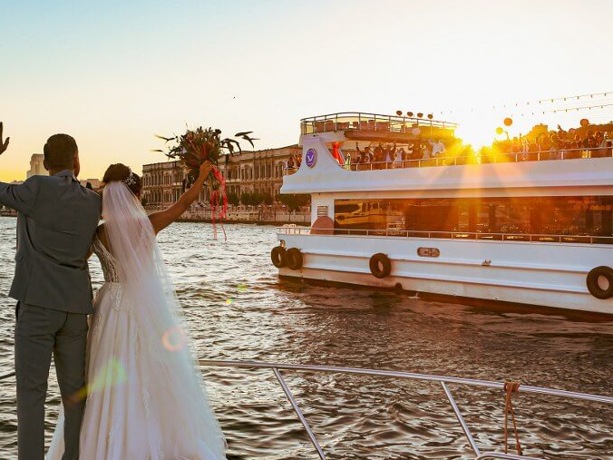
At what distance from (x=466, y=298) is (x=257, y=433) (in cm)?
1302

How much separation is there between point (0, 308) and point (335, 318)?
1309 cm

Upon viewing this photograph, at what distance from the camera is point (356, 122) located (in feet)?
103

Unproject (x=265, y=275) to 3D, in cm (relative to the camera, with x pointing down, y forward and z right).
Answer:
(230, 3714, -208)

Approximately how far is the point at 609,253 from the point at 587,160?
279 centimetres

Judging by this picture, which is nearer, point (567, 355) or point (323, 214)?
point (567, 355)

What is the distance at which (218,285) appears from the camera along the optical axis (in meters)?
33.3

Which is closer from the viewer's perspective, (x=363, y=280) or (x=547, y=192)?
(x=547, y=192)

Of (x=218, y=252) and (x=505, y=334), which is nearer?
(x=505, y=334)

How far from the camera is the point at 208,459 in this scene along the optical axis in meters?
4.63

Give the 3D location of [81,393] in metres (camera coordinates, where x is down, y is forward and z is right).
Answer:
(1.00, 4.54, -1.38)

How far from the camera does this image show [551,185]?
2093 centimetres

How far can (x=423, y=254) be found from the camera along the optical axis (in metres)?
23.9

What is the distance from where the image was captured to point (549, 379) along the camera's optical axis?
1403 centimetres

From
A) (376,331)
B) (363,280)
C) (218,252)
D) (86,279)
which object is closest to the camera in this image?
(86,279)

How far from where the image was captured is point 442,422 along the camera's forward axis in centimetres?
1131

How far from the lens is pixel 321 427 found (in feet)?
36.4

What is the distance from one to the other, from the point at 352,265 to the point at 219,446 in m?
21.5

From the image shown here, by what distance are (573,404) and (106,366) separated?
9.82m

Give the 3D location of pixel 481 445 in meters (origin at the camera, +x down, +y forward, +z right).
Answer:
(3.01, 10.15, 2.44)

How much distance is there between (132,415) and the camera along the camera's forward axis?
4.49 metres

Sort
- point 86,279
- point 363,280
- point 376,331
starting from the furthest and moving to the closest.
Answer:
point 363,280
point 376,331
point 86,279

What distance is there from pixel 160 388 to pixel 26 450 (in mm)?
836
